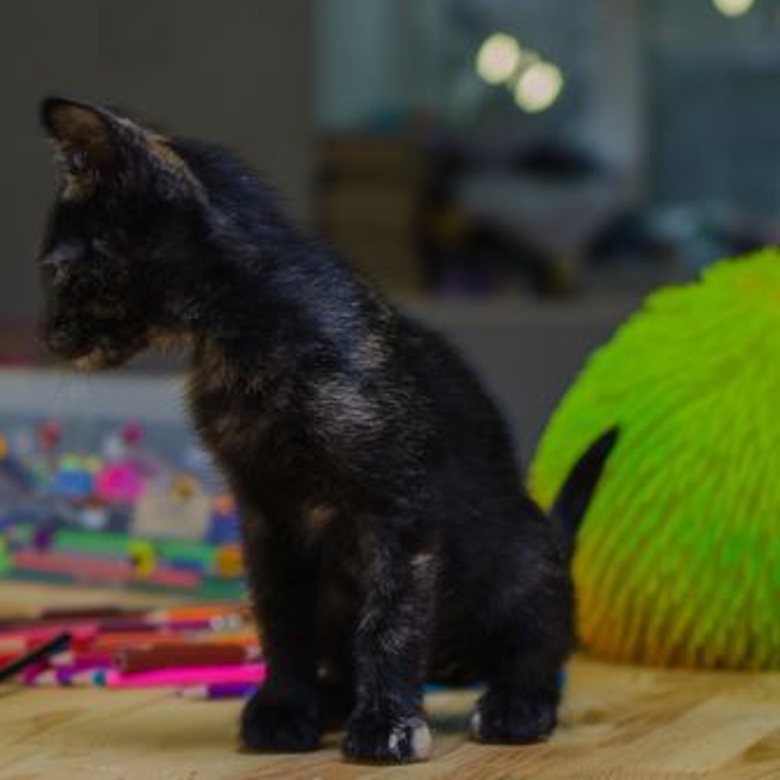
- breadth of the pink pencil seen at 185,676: 6 mm
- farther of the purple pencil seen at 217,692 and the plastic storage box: the plastic storage box
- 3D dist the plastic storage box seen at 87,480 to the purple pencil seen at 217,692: 283 mm
